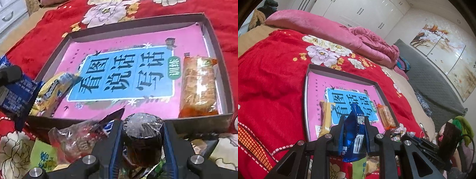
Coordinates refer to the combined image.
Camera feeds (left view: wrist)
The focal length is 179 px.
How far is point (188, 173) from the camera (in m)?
0.072
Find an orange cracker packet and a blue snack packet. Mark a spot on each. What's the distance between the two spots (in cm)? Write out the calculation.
Orange cracker packet: pixel (198, 87), depth ≈ 20.1 cm
Blue snack packet: pixel (12, 92), depth ≈ 16.8 cm
Offset across the image ≈ 21.7 cm
Depth offset = 20.1 − 16.8 = 3.3 cm
Straight-line distance = √(offset across the image² + depth offset²) = √(21.7² + 3.3²) = 21.9 cm
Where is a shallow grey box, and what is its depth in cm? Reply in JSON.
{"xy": [199, 123], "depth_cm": 17.4}
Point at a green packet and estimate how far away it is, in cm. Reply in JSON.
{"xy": [43, 157], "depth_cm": 16.4}
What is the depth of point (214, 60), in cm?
23.7
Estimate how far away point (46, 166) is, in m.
0.161
